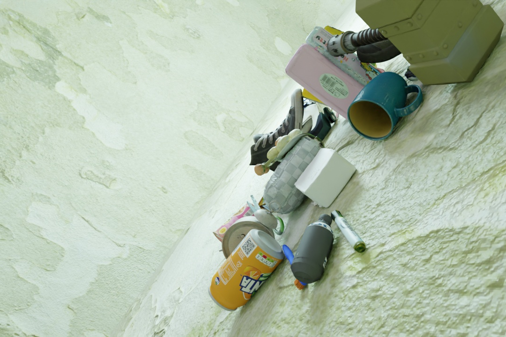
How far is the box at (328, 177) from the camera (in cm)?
79.2
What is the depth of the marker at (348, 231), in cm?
60.6
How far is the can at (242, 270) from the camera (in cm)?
78.5
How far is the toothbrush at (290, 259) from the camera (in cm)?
70.2
